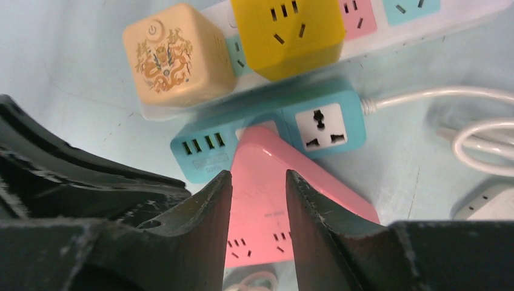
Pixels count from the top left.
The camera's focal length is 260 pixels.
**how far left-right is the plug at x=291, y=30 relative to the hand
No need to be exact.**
right by 2 centimetres

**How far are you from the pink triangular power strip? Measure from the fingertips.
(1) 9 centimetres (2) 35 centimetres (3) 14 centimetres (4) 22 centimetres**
1

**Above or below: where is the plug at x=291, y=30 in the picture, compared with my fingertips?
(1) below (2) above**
2

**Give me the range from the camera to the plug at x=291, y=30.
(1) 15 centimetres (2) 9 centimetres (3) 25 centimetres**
1

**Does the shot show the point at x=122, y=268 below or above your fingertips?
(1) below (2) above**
1

